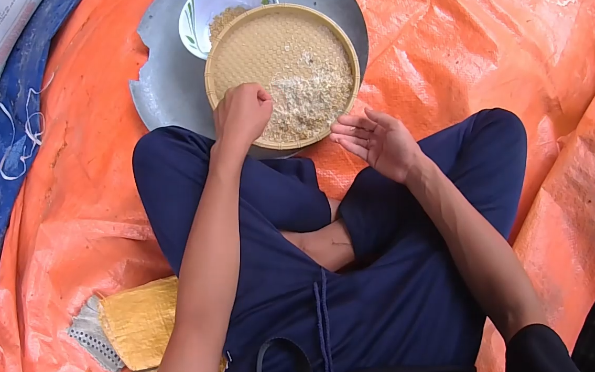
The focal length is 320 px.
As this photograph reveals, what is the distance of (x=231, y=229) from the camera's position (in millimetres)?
407

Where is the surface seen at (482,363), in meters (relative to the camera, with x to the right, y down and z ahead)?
(0.305, 0.276, 0.400)

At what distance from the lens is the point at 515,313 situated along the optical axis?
285 mm

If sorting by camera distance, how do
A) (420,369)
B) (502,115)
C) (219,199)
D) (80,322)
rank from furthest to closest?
(80,322)
(502,115)
(219,199)
(420,369)

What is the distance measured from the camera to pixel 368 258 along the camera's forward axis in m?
0.50

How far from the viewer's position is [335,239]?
0.51 metres

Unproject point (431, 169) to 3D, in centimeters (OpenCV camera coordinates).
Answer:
(18.6, -2.6, 42.3)

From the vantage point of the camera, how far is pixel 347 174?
62.4cm

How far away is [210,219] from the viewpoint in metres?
0.39

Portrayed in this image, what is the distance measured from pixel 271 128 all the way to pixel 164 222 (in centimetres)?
25.4

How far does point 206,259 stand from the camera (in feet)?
1.22

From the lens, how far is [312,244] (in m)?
0.52

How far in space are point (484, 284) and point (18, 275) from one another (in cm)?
107.9

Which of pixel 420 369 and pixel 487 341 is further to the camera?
pixel 487 341

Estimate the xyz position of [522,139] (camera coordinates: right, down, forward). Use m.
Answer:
(0.375, -0.088, 0.439)

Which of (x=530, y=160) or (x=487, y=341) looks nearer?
(x=487, y=341)

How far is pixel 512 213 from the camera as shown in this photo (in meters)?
0.41

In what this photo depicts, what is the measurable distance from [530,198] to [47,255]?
1.18 metres

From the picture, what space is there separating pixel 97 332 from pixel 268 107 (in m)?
0.64

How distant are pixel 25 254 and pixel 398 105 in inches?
39.97

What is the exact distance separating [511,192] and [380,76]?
34.0cm

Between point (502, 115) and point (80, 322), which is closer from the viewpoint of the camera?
point (502, 115)

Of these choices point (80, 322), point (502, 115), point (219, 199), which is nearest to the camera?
point (219, 199)
